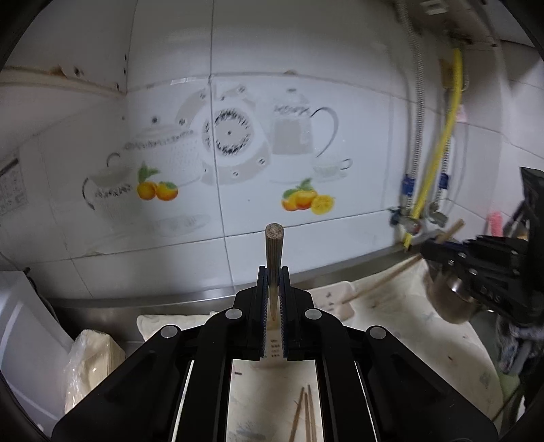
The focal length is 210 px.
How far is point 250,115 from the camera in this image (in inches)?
10.63

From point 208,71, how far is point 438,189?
55.9 centimetres

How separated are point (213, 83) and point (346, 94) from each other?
0.213 metres

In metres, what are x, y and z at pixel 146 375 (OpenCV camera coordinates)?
(-0.039, 0.048, 0.042)

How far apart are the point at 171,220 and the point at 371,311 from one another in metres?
0.471

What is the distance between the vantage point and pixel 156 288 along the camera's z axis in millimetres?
343

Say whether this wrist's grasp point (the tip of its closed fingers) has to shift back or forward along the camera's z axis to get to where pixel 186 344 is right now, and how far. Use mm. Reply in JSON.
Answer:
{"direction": "back", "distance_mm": 70}

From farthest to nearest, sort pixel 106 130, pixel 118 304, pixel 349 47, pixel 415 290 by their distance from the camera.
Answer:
pixel 415 290 > pixel 118 304 > pixel 349 47 > pixel 106 130

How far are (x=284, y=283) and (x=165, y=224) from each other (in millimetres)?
264

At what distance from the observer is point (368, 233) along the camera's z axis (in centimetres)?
43.8

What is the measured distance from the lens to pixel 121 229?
27.7 cm

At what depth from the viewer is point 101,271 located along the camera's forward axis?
291 mm

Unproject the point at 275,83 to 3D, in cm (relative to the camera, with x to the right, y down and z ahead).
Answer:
(0.2, -19.7, 25.8)

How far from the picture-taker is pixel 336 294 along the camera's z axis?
34.9 cm

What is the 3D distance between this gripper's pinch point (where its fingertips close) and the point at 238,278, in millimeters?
274

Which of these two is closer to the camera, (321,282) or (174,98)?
(174,98)

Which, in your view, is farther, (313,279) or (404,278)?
(404,278)

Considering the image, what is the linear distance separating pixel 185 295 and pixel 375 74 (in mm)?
552

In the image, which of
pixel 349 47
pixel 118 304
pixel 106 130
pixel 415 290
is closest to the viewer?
pixel 106 130

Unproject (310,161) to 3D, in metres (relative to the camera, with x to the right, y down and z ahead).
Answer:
(0.059, -0.094, 0.327)

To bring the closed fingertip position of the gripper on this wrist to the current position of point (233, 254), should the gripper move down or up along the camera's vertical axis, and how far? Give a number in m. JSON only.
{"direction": "down", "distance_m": 0.026}

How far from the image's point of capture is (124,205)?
0.265 m

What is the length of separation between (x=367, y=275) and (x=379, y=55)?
19.28 inches

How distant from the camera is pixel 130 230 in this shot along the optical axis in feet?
0.930

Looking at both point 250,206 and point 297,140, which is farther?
point 250,206

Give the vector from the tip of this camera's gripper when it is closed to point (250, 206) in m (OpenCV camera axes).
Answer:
(-0.037, -0.056, 0.200)

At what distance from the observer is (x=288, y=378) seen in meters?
0.303
